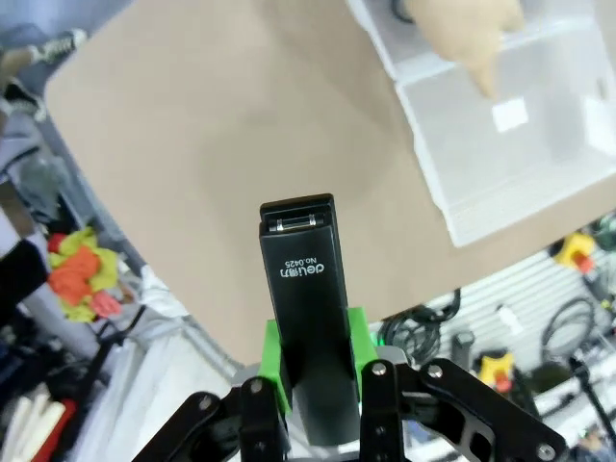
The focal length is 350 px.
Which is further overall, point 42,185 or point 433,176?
point 42,185

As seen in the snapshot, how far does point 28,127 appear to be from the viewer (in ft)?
4.00

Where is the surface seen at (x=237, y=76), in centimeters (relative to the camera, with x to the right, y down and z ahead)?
(-7.4, -18.7, 36.9)

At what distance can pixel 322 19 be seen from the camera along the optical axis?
1.118 feet

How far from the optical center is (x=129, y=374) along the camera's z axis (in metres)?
1.50

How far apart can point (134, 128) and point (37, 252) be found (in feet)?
4.72

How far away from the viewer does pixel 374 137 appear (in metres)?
0.41

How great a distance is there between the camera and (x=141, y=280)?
1.58 meters

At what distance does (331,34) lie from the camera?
35.0 centimetres

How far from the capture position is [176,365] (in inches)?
60.83

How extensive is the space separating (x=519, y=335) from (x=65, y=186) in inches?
72.45

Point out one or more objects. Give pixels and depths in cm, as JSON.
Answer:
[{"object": "black stapler", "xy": [306, 318], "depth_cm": 13.1}]

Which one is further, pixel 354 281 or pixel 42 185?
pixel 42 185

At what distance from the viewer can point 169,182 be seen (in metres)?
0.41

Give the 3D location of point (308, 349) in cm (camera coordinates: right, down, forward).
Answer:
(0.3, 4.4, 13.4)

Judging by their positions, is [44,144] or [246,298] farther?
[44,144]

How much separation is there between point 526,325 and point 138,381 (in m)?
1.60

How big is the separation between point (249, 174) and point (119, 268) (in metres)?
1.36
